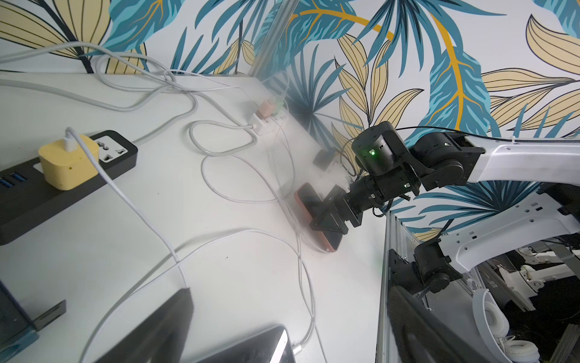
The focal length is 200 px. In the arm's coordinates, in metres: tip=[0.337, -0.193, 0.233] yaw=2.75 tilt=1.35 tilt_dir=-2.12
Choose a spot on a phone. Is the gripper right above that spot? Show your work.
Phone: at (307, 198)
Where the gripper would land: below the picture
Offset right in the picture ~ 0.162 m
Offset up in the picture ~ 0.273 m
Picture right, in the arm's axes = (cos(yaw), sin(yaw)) = (cos(2.75), sin(2.75)) = (-0.924, 0.382)
Picture up, in the arm's axes = (-sin(yaw), cos(yaw)) = (-0.382, -0.924)
Move = offset right * picture right + offset up * picture up = 0.162 * (-0.924, 0.382) + 0.273 * (-0.382, -0.924) = (-0.254, -0.190) m
New position = tip + move = (0.337, -0.193) + (-0.254, -0.190) = (0.083, -0.383) m
Length of the move = sqrt((-0.254)**2 + (-0.190)**2) = 0.317 m
Lined up (within 0.02 m)? 0.317 >= 0.02, so no
